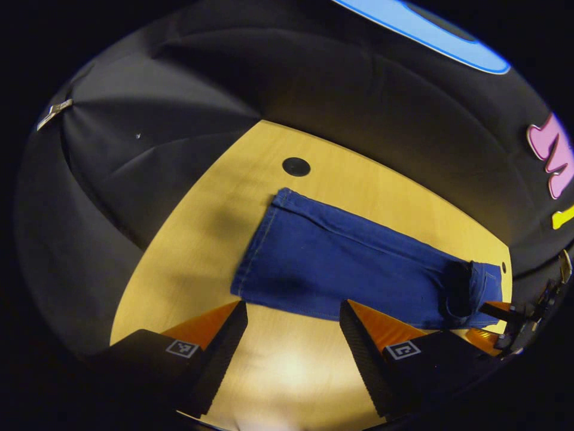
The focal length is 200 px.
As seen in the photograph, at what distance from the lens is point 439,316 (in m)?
0.22

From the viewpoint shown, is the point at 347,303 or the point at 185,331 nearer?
the point at 185,331

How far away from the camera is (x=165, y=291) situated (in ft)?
0.65

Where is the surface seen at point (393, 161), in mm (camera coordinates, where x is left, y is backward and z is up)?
(-227, -353, 135)

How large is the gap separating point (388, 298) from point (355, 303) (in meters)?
0.16

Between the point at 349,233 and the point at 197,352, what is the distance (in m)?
0.27

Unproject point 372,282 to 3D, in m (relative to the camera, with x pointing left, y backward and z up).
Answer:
(-0.129, -0.251, -0.115)

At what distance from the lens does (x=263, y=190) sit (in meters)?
0.31

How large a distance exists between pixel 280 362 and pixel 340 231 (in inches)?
9.27

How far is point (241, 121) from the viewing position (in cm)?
35.8

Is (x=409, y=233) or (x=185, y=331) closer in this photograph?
(x=185, y=331)

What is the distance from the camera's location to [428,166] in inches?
12.28

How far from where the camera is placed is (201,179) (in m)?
0.30

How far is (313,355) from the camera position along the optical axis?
0.18 m

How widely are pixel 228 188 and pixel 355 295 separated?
270mm

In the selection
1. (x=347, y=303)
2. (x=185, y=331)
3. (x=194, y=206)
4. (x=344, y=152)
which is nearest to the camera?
(x=185, y=331)

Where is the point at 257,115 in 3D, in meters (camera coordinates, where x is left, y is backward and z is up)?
(0.066, -0.359, 0.244)

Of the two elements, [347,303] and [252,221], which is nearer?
[347,303]

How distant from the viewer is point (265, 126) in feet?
1.27

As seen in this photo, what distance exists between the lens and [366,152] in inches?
14.31

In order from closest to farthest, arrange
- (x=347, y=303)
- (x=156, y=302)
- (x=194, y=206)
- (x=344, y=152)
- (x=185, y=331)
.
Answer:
1. (x=185, y=331)
2. (x=347, y=303)
3. (x=156, y=302)
4. (x=194, y=206)
5. (x=344, y=152)

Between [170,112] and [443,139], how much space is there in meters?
0.50

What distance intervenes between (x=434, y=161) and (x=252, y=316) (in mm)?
441
